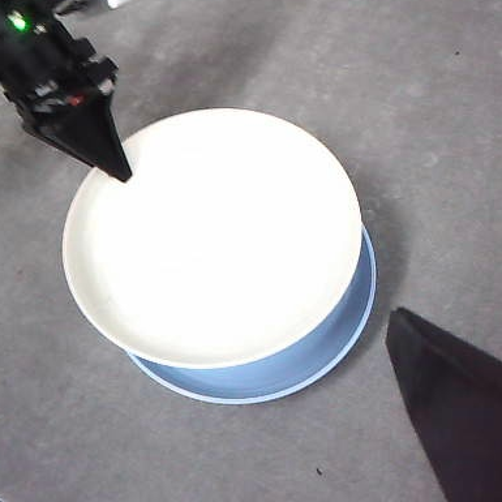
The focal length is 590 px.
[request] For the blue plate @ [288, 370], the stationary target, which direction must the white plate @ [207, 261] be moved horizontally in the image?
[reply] right
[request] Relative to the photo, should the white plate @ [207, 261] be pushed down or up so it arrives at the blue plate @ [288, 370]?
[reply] down
